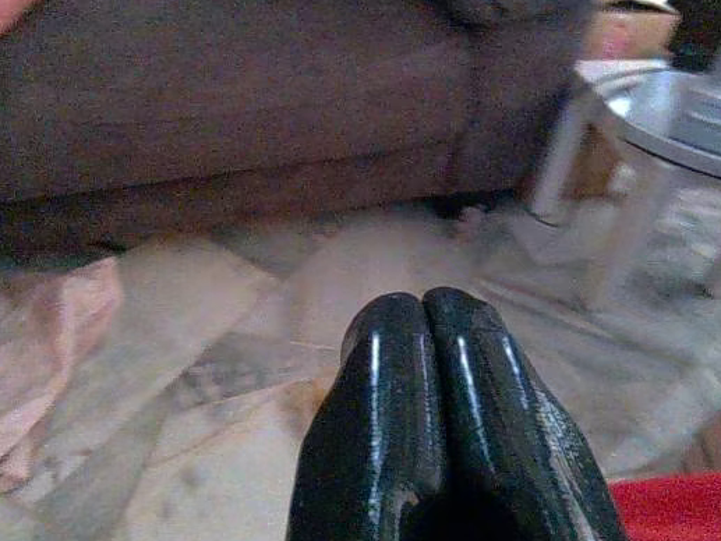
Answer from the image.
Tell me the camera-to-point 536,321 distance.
~39.2 inches
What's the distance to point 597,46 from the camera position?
~40.5 inches
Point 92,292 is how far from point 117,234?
~4.1 inches
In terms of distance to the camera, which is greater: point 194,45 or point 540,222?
Point 540,222
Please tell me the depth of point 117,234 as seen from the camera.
~37.2 inches
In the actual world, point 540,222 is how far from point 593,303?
~9.7 inches
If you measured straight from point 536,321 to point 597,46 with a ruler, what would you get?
~20.6 inches
